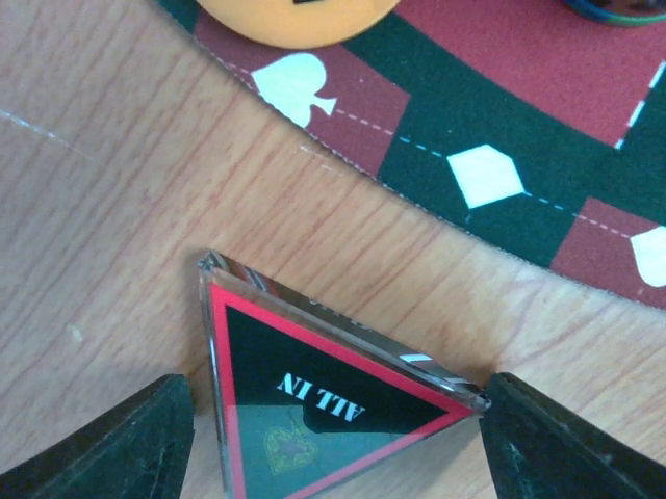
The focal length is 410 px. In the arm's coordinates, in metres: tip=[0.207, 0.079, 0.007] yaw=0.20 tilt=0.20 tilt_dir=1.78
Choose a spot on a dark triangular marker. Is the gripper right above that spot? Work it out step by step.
Dark triangular marker: at (319, 402)
Going straight down, the gripper lands at: (335, 399)
Gap right in the picture ≈ -0.003 m
Gap up in the picture ≈ 0.004 m
Picture right, in the arm's axes = (cos(yaw), sin(yaw)) = (cos(0.20), sin(0.20)) = (0.980, 0.199)
Picture up, in the arm's axes = (-sin(yaw), cos(yaw)) = (-0.199, 0.980)
Move = gap right * picture right + gap up * picture up = -0.003 * (0.980, 0.199) + 0.004 * (-0.199, 0.980) = (-0.004, 0.003) m
New position = tip + move = (0.207, 0.079) + (-0.004, 0.003) = (0.203, 0.082) m
Distance to move = sqrt((-0.004)^2 + 0.003^2) = 0.005 m
Lined up (within 0.02 m)? 0.005 < 0.02, so yes
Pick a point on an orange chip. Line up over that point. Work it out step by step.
Orange chip: at (281, 23)
Going straight down, the gripper lands at: (335, 399)
Gap right in the picture ≈ -0.010 m
Gap up in the picture ≈ 0.078 m
Picture right, in the arm's axes = (cos(yaw), sin(yaw)) = (cos(0.20), sin(0.20)) = (0.980, 0.199)
Picture up, in the arm's axes = (-sin(yaw), cos(yaw)) = (-0.199, 0.980)
Move = gap right * picture right + gap up * picture up = -0.010 * (0.980, 0.199) + 0.078 * (-0.199, 0.980) = (-0.025, 0.074) m
New position = tip + move = (0.207, 0.079) + (-0.025, 0.074) = (0.182, 0.153) m
Distance to move = sqrt((-0.025)^2 + 0.074^2) = 0.078 m
Lined up already (within 0.02 m)? 0.078 >= 0.02, so no
